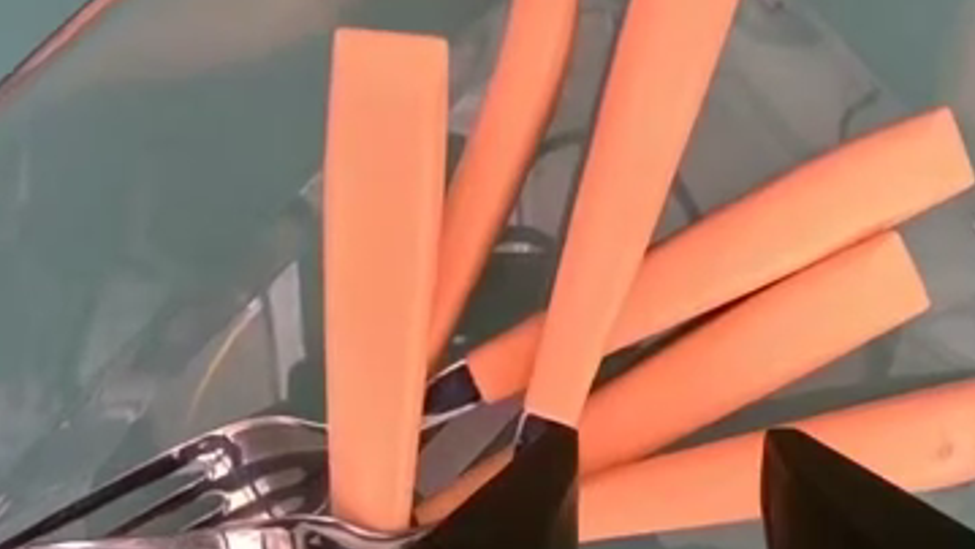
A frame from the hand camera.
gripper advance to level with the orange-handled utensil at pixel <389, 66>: 0.042 m
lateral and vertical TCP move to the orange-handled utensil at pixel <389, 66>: left 0.040 m; up 0.045 m
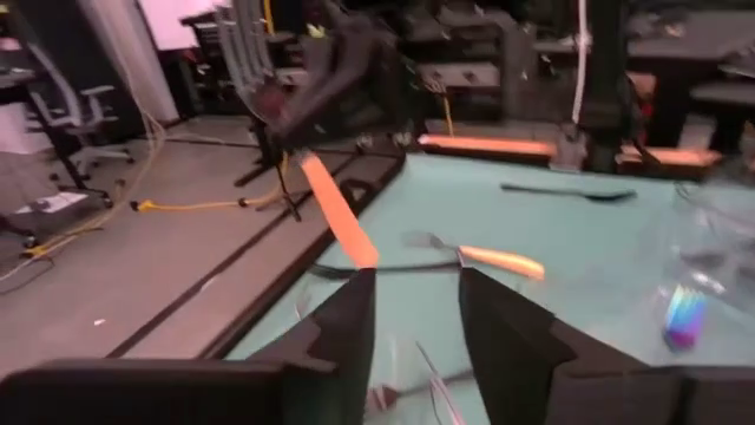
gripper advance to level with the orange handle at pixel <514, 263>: 0.341 m
